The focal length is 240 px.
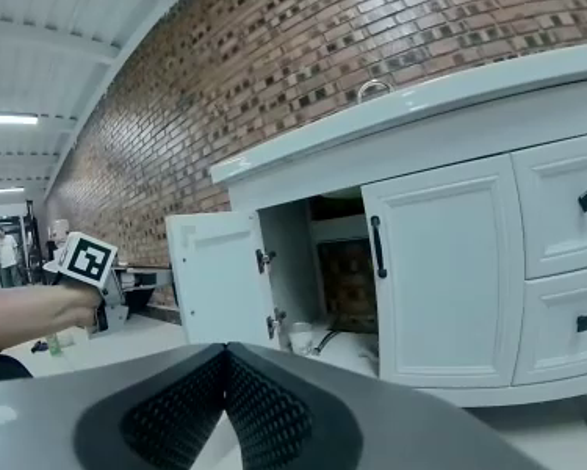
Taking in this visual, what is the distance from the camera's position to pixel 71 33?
3.998 feet

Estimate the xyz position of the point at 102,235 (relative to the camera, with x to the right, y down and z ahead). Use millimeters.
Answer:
(-2172, 20, 2141)

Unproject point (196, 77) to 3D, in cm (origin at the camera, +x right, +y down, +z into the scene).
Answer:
(-55.0, -98.7, 120.8)

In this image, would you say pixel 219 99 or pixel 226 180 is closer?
pixel 226 180

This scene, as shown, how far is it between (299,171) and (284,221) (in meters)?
0.324

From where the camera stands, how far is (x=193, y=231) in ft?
1.387

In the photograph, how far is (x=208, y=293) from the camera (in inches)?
17.26

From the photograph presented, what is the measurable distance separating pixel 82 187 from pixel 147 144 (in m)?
1.995

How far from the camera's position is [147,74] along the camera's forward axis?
142.7cm

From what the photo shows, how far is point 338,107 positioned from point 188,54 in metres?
1.118

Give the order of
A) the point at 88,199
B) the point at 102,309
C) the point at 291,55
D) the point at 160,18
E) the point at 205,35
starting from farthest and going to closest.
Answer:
1. the point at 88,199
2. the point at 160,18
3. the point at 205,35
4. the point at 291,55
5. the point at 102,309

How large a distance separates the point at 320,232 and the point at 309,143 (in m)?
0.532

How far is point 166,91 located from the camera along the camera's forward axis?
1.348 m

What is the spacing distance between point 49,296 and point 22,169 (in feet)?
17.530

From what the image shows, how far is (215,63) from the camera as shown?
44.67 inches

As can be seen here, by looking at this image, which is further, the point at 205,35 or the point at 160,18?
the point at 160,18

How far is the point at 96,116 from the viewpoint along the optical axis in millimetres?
1989

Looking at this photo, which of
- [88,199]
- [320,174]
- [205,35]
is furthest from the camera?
[88,199]

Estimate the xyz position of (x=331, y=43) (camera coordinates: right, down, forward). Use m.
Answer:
(0.204, -0.804, 0.867)

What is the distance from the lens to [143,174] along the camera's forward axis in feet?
5.176

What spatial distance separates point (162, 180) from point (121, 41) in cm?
183.2

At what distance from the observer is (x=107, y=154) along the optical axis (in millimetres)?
1886

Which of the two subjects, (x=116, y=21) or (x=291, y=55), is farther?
(x=116, y=21)
